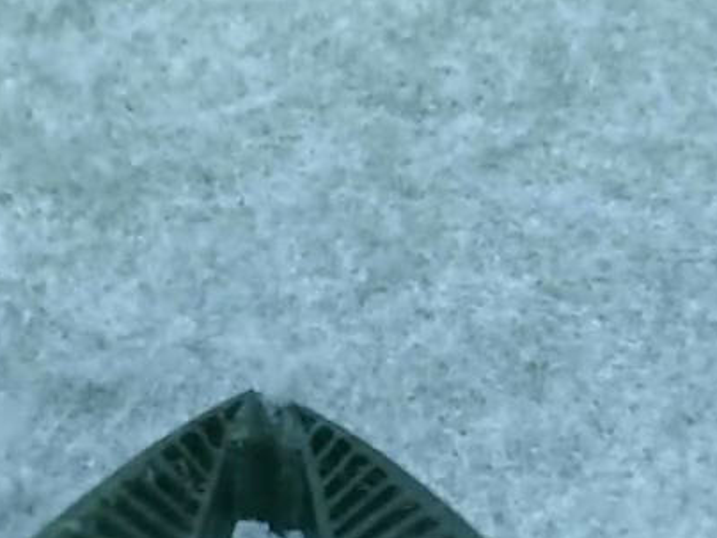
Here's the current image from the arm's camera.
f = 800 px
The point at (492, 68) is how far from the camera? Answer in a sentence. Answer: The camera is 15.8 centimeters from the point at (492, 68).
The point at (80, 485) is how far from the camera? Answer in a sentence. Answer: Its depth is about 13.4 centimeters.
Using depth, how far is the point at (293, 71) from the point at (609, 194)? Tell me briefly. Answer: Straight line: 6.5 centimeters.
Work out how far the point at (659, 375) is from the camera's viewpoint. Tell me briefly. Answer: Estimated at 14.8 centimeters.
